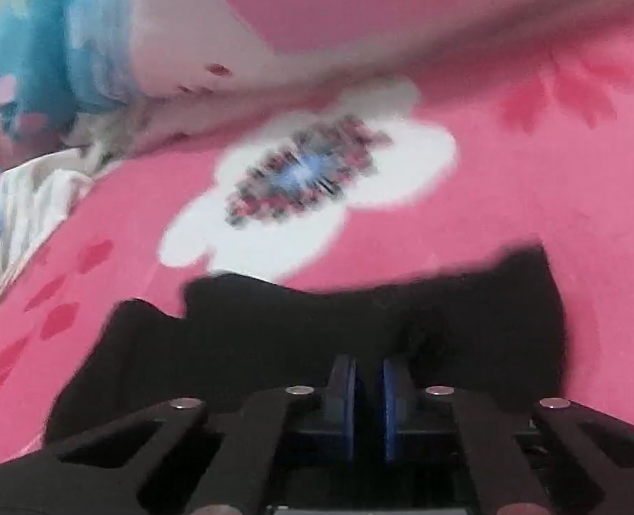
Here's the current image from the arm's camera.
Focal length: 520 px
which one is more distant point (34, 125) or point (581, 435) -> point (34, 125)
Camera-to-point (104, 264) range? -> 44.6 cm
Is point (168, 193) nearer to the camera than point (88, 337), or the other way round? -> point (88, 337)
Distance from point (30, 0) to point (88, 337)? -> 55.9 cm
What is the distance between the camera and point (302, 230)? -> 32.6 cm
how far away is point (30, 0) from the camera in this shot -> 61.6 cm
